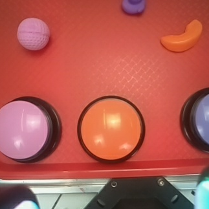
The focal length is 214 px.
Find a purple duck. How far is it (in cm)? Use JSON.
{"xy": [133, 1], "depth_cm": 29.2}
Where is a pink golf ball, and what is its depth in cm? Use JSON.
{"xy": [33, 34], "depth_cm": 27.0}
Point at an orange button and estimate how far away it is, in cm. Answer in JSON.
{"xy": [111, 129], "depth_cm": 25.6}
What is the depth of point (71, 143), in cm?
29.6
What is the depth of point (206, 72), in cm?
30.3
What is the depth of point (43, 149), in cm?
26.6
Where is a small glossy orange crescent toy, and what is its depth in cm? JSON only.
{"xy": [182, 37], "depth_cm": 29.5}
